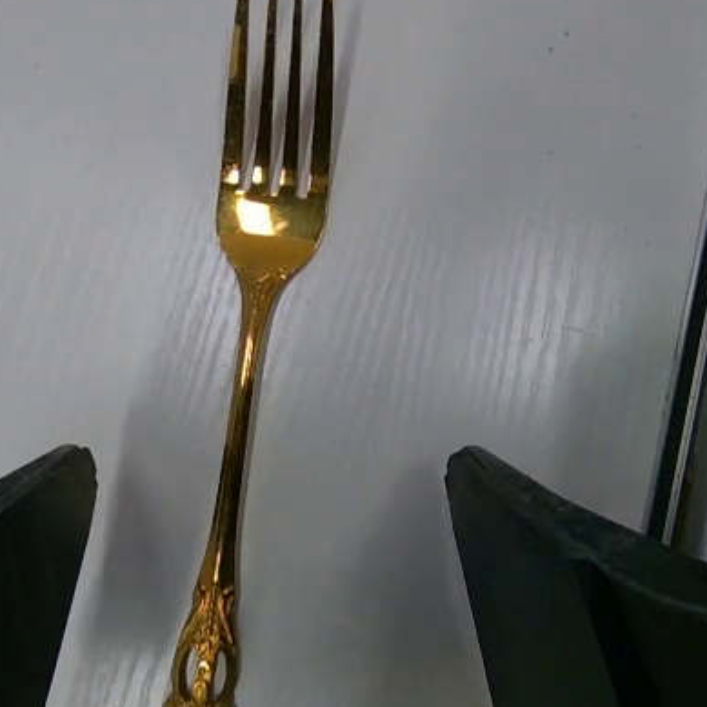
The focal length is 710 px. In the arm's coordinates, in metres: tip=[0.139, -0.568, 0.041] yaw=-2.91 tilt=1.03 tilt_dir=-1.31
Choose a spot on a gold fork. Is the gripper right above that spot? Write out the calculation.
Gold fork: at (269, 231)
Where the gripper would land: (276, 457)
Gap right in the image ~ -0.001 m
Gap up in the image ~ 0.052 m
Image right, in the arm's axes = (cos(yaw), sin(yaw)) = (cos(-2.91), sin(-2.91)) = (-0.973, -0.230)
Image up, in the arm's axes = (-sin(yaw), cos(yaw)) = (0.230, -0.973)
Move = gap right * image right + gap up * image up = -0.001 * (-0.973, -0.230) + 0.052 * (0.230, -0.973) = (0.013, -0.050) m
New position = tip + move = (0.139, -0.568) + (0.013, -0.050) = (0.152, -0.618) m
Distance to move = sqrt(0.013**2 + (-0.050)**2) = 0.052 m
Lined up (within 0.02 m)? 0.052 >= 0.02, so no
